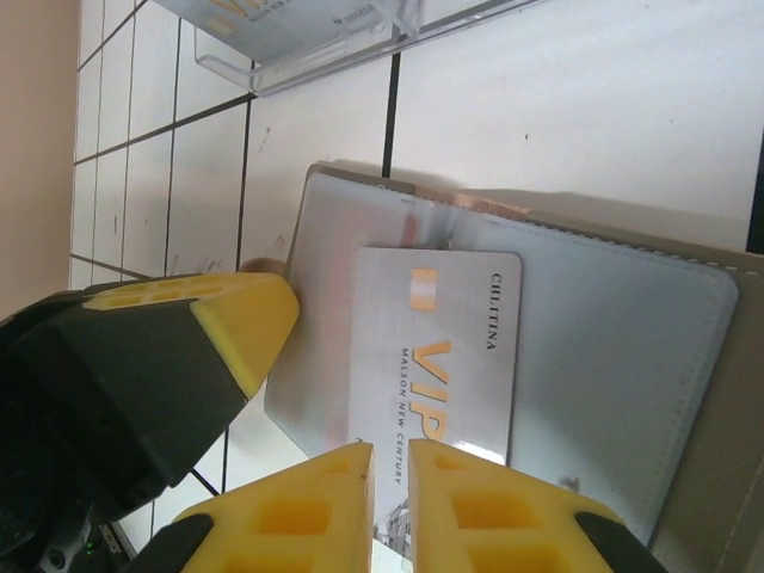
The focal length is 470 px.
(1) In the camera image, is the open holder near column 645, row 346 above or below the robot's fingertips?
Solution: Above.
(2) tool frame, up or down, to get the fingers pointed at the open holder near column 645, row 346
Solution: Up.
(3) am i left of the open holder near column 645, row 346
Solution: Yes.
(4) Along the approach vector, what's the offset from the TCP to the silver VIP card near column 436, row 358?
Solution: Approx. 3.5cm.
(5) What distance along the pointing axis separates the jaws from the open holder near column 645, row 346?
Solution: Approx. 0.6cm.
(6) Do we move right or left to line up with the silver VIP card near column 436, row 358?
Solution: Right.
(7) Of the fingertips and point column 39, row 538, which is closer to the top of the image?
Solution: The fingertips.
